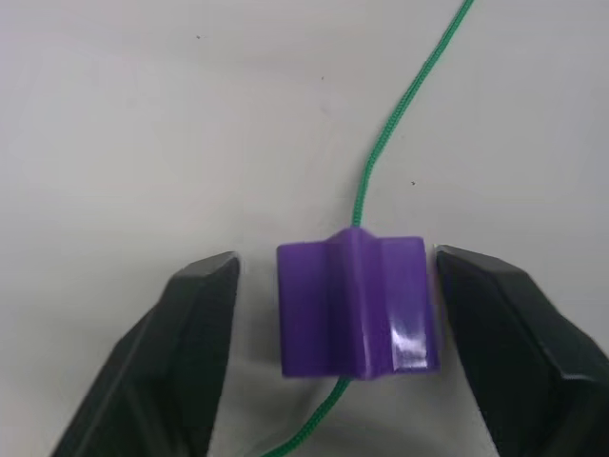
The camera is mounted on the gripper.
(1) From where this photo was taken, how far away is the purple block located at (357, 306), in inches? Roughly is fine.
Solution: 3 in
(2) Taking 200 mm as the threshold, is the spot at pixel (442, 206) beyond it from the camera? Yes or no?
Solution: no
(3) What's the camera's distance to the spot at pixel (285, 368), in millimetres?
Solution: 81 mm
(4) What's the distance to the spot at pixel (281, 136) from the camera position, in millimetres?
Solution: 114 mm
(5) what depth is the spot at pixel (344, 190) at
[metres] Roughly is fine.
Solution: 0.11 m
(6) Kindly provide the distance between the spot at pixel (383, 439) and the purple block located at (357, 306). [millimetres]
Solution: 40 mm
